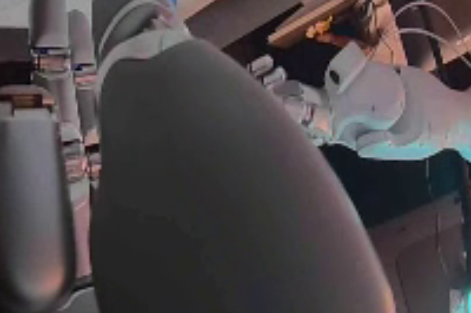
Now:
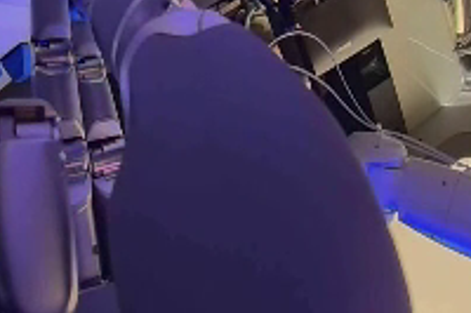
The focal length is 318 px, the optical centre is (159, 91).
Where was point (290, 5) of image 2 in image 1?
out of view
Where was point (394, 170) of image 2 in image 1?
out of view
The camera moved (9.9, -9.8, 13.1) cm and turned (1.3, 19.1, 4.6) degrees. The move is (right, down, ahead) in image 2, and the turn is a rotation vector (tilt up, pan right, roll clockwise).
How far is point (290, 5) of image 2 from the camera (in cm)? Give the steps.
In image 1: out of view, so can't triangulate
Depth by eye ≈ 75.5 cm
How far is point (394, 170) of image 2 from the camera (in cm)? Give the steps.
In image 1: out of view, so can't triangulate
Depth by eye ≈ 40.1 cm
